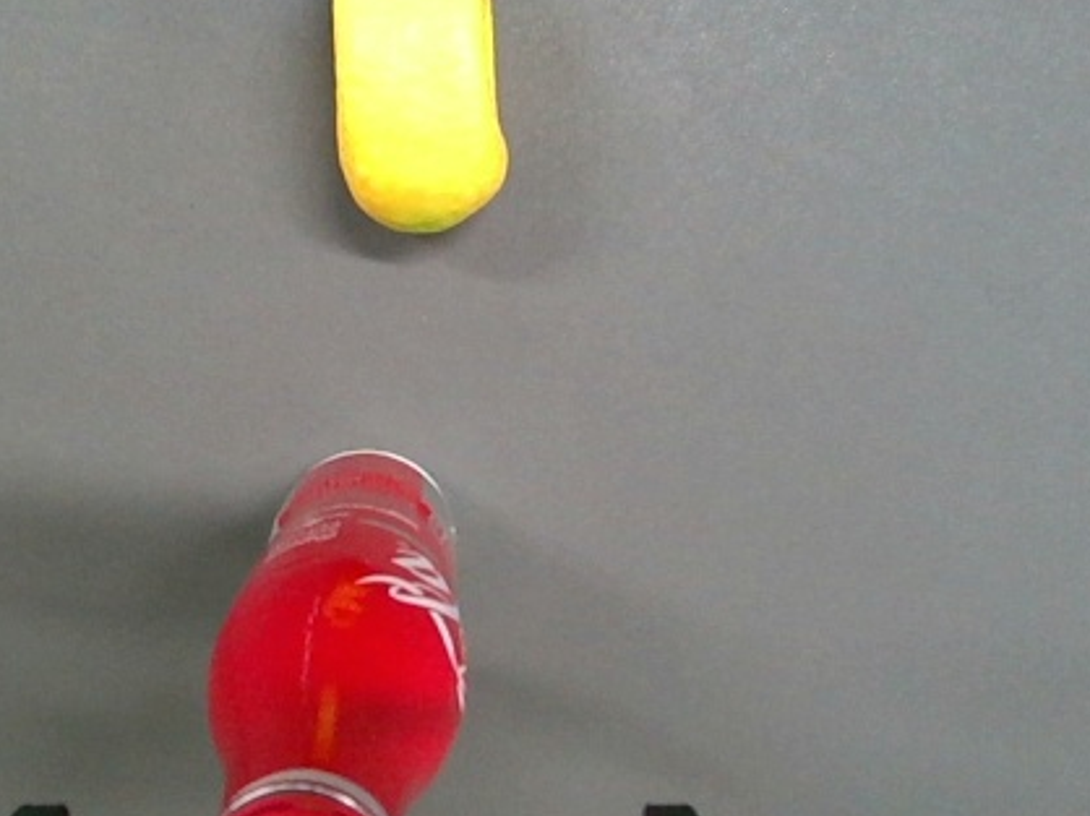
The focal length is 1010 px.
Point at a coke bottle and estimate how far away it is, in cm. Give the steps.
Location: (340, 650)
Edges: (213, 729), (446, 749)
Size in the image = sqrt((446 - 213)^2 + (749 - 729)^2) = 234 px
True size ≈ 3.8 cm
Distance from the camera = focal length * true size / size in the image = 1010 * 3.8 / 234 = 16.4 cm
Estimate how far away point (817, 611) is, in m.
0.313
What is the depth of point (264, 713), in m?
0.151
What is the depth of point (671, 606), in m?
0.312
